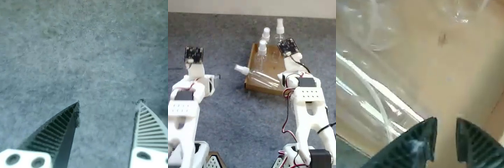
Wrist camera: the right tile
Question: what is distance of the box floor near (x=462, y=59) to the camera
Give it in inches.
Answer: Its depth is about 8.1 inches.

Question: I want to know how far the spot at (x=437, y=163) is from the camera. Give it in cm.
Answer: It's about 19.4 centimeters away.

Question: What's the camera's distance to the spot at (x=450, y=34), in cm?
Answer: Looks like 20.8 centimeters.

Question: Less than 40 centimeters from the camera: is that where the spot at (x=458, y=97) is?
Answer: yep

